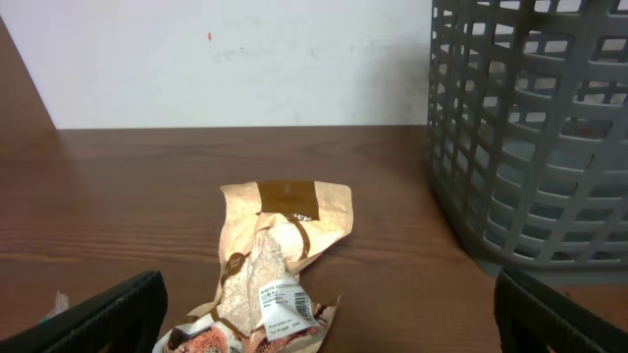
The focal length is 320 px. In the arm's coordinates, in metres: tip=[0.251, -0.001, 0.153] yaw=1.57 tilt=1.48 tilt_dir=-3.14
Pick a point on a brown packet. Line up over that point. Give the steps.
Brown packet: pixel (308, 206)
Spot straight below the gripper: below the picture
Gap right in the picture ≈ -0.011 m
Gap up in the picture ≈ 0.205 m
Picture right, in the arm's axes = (cos(yaw), sin(yaw)) = (cos(1.57), sin(1.57)) = (0.001, 1.000)
Picture up, in the arm's axes = (-sin(yaw), cos(yaw)) = (-1.000, 0.001)
Move = gap right · picture right + gap up · picture up = -0.011 · (0.001, 1.000) + 0.205 · (-1.000, 0.001) = (-0.205, -0.011) m
Target = tip + move = (0.251, -0.001) + (-0.205, -0.011) = (0.046, -0.012) m
Distance to move = √((-0.205)² + (-0.011)²) = 0.205 m
Lined up already (within 0.02 m)? 0.205 ≥ 0.02, so no
